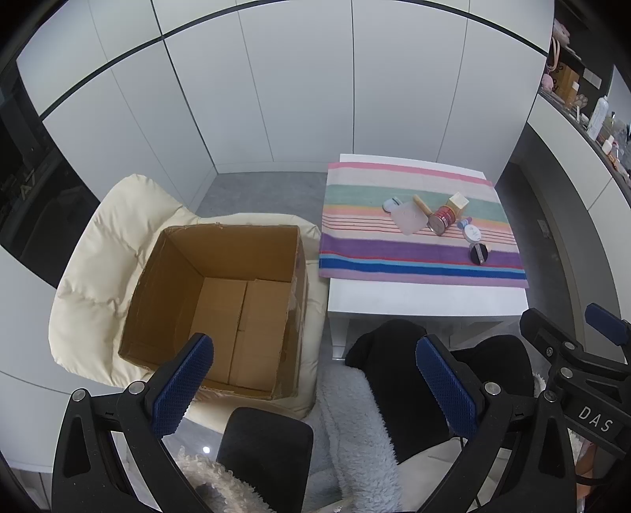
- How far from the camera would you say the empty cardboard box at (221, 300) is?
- Its depth is about 22.7 in.
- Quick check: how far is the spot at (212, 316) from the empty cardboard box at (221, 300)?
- Looks like 1.8 in.
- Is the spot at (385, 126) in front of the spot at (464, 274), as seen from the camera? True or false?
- False
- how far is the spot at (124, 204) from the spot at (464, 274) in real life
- About 33.4 in apart.
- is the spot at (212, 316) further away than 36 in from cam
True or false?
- False
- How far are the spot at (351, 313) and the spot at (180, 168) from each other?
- About 46.8 in, straight-line.
